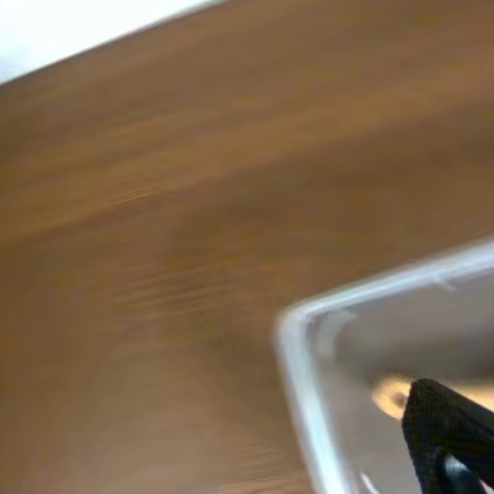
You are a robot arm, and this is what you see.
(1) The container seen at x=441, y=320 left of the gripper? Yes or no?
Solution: no
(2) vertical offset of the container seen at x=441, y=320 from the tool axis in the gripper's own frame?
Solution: down 11.9 centimetres
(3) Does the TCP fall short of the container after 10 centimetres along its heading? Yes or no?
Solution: yes
